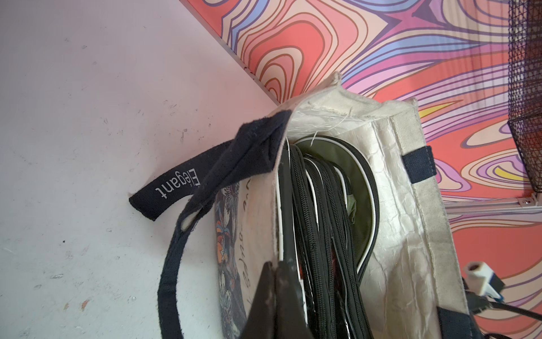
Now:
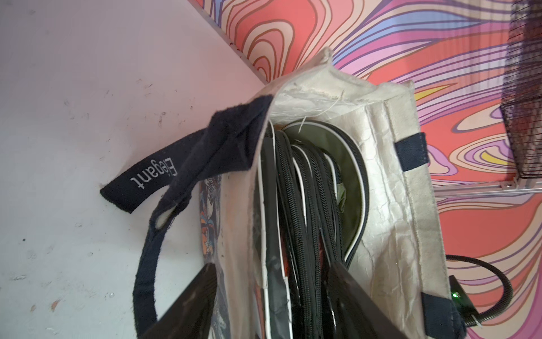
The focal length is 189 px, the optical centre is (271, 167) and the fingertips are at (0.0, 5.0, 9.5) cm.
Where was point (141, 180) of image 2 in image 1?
[165, 190]
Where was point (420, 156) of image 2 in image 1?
[428, 169]
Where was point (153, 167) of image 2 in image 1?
[177, 178]
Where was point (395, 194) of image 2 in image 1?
[405, 206]
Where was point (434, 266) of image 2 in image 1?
[449, 279]
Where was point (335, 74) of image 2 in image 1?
[344, 93]
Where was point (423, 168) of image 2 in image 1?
[431, 181]
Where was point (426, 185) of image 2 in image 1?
[435, 197]
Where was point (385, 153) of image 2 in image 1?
[393, 166]
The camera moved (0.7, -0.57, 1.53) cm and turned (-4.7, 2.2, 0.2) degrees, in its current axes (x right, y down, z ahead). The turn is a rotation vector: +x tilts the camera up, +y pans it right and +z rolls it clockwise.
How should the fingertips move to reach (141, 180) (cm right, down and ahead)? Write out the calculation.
Same point in image 1: (165, 190)
Lens distortion: small
Corrected for the turn = (165, 190) rotated by (4.7, -2.2, -0.2) degrees = (156, 175)
Shift in x = 156 - 141 = 15 px
Pixels from centre = 156 - 271 = -115 px
Depth = (focal length × move right - pixels from centre × move ahead) / shift = (189 × 0.7 - (-115) × 1.53) / 15 = (132.3 - (-175.95)) / 15 = 308.25 / 15 = 20.6 cm
Right of the camera = (x - centre x) × depth / focal length = (141 - 271) × 20.6 / 189 = -14.2 cm
Down from the camera = (y - centre y) × depth / focal length = (180 - 167) × 20.6 / 189 = 1.4 cm
Offset = (right, down, depth) - fingertips = (-14.2, 1.4, 20.6) - (0.0, 5.0, 9.5) = (-14.2, -3.6, 11.1) cm
Between the fingers? no
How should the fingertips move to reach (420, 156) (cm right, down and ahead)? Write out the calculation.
Same point in image 1: (428, 169)
Lens distortion: small
Corrected for the turn = (428, 169) rotated by (4.7, -2.2, -0.2) degrees = (416, 153)
Shift in x = 416 - 420 = -4 px, too small to triangulate
Estimated depth ≈ 20.6 cm
Right of the camera ≈ 16.3 cm
Down from the camera ≈ -1.0 cm
Offset = (right, down, depth) - fingertips = (16.3, -1.0, 20.6) - (0.0, 5.0, 9.5) = (16.3, -6.0, 11.1) cm
Between the fingers? no
